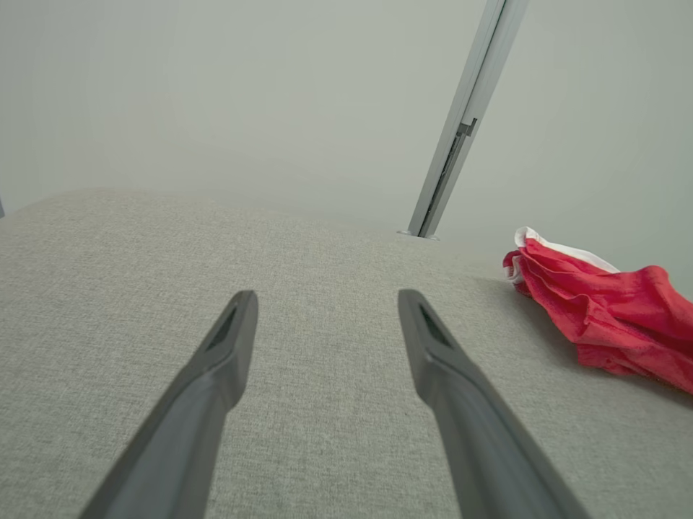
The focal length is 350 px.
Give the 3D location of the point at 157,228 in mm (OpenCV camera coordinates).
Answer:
(-195, -32, 356)

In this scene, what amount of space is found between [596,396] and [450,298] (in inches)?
5.42

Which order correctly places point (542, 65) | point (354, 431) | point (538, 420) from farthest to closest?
point (542, 65)
point (538, 420)
point (354, 431)

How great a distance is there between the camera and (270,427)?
7.43 inches

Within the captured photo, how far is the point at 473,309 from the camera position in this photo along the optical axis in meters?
0.332

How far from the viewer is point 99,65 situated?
664mm

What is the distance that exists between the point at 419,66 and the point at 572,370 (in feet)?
2.019

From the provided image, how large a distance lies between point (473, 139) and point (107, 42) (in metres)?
0.744

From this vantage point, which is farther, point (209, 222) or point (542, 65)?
point (542, 65)

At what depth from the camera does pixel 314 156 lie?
76.3cm

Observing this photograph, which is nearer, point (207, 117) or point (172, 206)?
point (172, 206)

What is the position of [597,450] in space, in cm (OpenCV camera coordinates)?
(16.5, 12.5, 22.4)

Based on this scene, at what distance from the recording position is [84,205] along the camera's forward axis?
0.381 m

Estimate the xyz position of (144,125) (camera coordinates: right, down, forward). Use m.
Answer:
(-0.420, -0.280, 0.722)

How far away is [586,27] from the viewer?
2.183 feet

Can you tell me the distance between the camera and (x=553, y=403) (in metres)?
0.249

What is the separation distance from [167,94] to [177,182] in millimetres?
182

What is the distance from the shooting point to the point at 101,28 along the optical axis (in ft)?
2.082

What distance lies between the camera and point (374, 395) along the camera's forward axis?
222 millimetres

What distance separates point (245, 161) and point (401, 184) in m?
0.346

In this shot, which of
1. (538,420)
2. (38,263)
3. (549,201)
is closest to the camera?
(538,420)

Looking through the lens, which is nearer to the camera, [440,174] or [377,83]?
[377,83]

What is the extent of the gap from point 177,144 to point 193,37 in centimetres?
20.6
